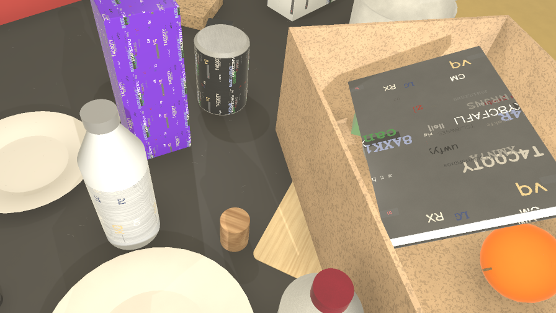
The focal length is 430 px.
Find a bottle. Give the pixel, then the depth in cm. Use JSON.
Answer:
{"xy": [117, 177], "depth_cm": 39.0}

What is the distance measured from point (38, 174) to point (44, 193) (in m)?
0.039

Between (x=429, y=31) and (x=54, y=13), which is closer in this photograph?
(x=429, y=31)

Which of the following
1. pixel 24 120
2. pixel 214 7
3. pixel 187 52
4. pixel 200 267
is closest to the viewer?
pixel 200 267

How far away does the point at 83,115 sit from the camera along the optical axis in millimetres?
361

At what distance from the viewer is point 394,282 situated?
31.8 cm

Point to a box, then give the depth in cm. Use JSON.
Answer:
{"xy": [146, 69], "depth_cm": 46.9}

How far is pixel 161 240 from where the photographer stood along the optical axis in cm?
49.7

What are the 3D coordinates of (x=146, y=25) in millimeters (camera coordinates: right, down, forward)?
(-131, -130, 432)

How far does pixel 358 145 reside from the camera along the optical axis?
62.1cm

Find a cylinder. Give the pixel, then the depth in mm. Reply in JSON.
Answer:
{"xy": [234, 229], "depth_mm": 466}

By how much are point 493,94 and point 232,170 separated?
32.1 centimetres

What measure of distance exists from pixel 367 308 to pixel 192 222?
0.767 feet

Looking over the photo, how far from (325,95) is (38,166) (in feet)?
1.251

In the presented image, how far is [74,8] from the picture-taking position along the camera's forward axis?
0.779m

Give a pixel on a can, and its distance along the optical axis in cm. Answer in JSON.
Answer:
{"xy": [221, 68], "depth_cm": 56.8}

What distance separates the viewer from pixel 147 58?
0.460 metres

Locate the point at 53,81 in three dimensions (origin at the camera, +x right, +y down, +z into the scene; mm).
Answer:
(-338, -112, 650)

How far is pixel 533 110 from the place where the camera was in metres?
0.541

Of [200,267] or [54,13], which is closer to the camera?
[200,267]

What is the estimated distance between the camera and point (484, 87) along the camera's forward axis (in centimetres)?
46.5
